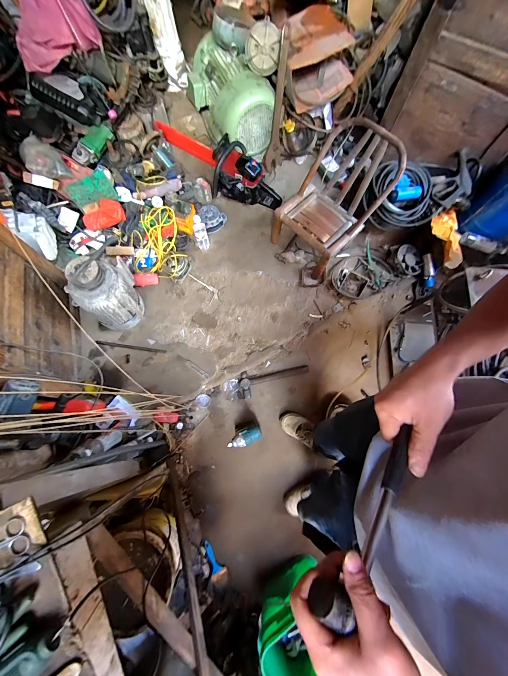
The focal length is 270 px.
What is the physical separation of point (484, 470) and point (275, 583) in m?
1.208

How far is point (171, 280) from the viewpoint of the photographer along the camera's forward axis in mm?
1300

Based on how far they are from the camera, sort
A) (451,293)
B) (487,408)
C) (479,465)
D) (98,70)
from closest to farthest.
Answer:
(479,465), (487,408), (451,293), (98,70)

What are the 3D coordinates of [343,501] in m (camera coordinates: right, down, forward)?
(0.163, 0.298, 0.488)

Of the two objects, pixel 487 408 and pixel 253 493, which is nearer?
pixel 487 408

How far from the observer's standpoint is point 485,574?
216 millimetres

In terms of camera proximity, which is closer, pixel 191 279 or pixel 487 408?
pixel 487 408

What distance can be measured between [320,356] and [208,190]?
3.172ft

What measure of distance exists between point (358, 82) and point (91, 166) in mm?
1110

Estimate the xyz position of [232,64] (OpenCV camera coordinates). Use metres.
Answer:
(-0.084, -1.100, 1.073)

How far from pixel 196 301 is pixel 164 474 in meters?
0.760

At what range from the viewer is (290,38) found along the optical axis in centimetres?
93.9

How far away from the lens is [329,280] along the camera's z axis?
1.313 meters

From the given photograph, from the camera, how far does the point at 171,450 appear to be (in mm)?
1166

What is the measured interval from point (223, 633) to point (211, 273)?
147.9 cm

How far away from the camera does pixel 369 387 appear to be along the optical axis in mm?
1246

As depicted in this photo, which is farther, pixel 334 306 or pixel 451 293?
pixel 334 306

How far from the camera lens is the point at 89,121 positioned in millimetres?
1004

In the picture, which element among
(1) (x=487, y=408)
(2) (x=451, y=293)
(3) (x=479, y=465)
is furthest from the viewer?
(2) (x=451, y=293)

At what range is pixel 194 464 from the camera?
1189mm

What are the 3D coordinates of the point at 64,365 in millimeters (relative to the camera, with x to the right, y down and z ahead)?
(-747, 108, 1056)

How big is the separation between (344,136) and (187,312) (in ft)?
3.628

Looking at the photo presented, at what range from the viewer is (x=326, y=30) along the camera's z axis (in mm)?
946
